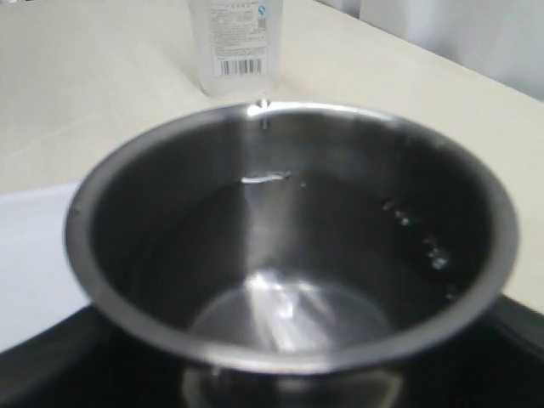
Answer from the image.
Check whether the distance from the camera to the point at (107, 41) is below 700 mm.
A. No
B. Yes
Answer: B
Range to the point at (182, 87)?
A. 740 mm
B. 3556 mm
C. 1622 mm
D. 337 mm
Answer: D
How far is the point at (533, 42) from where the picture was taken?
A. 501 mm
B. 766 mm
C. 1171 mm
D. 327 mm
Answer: D
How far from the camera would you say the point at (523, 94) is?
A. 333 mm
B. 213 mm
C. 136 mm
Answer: A
